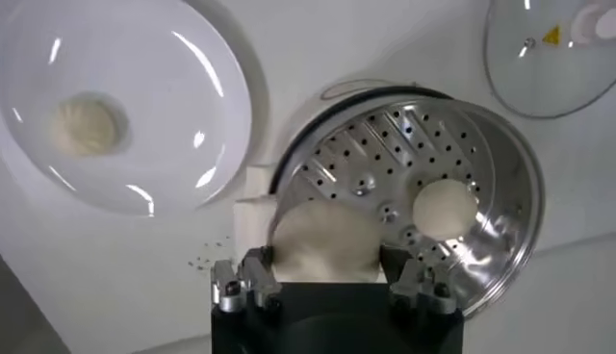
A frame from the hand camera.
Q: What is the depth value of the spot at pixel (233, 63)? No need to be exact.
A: 41 cm
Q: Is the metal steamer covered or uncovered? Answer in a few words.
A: Uncovered, with its inside visible
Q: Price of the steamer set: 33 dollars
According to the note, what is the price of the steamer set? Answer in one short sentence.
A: The steamer set costs 33 dollars.
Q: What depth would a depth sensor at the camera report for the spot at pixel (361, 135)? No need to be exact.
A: 35 cm
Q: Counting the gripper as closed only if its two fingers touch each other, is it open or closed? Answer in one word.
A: Open
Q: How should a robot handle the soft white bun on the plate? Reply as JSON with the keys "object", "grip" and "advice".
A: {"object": "white bun on the plate", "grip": "gentle, from both sides", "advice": "Squeeze lightly so the soft dough is not crushed, and lift it straight up."}
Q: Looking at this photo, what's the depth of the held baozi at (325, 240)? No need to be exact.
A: 23 cm
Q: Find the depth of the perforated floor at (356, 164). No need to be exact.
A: 37 cm
